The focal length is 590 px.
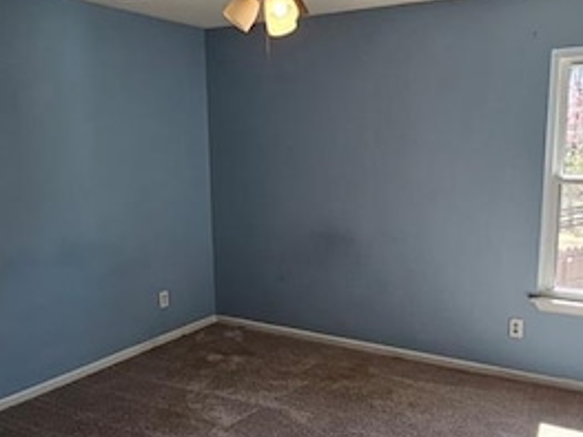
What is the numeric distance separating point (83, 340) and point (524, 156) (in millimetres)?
3101

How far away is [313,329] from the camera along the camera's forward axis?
15.0ft

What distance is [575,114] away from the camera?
11.2ft

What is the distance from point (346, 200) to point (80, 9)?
213cm

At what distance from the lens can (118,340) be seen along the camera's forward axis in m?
4.28

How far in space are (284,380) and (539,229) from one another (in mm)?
1870

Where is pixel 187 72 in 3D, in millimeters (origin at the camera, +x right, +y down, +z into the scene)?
(-785, -1118, 4673)

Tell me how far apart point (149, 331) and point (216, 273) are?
31.0 inches

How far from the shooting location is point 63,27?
380cm

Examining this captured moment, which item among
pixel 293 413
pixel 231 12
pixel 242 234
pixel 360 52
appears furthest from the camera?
pixel 242 234

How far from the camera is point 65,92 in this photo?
384 centimetres

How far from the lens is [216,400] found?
3548mm

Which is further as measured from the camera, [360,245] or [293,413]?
[360,245]

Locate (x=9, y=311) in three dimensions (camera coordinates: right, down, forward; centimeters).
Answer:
(-166, 56, 360)

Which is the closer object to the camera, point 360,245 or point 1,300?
point 1,300

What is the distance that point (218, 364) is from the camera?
4.11 meters

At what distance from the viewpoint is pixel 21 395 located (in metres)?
3.64

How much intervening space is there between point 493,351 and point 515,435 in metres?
0.84

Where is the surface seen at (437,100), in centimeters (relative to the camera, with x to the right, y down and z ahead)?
(96, -75, 380)

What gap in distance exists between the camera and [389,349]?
4.20 metres

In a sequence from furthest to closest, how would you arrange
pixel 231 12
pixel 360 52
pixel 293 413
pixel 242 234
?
pixel 242 234 > pixel 360 52 > pixel 293 413 > pixel 231 12

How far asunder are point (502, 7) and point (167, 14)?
7.43 feet
